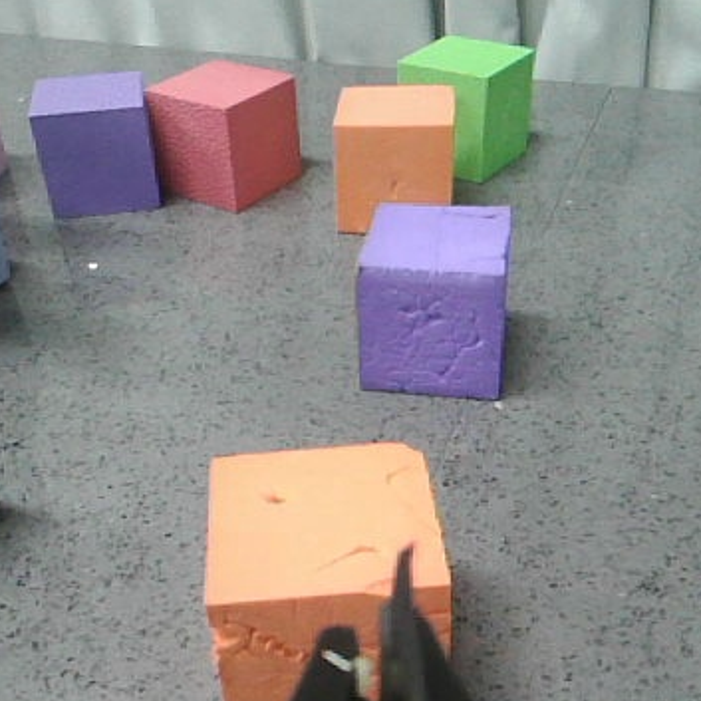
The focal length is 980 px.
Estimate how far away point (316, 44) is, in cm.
76.7
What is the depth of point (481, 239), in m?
0.395
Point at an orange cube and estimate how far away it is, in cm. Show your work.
Pixel: (310, 527)
Endpoints: (206, 603), (449, 579)
Span in pixels = √((449 − 206)² + (603 − 579)²) = 244 px
Actual span ≈ 6.2 cm
Depth = focal length × actual span / span in pixels = 980 × 6.2 / 244 = 24.9 cm
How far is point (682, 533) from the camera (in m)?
0.344
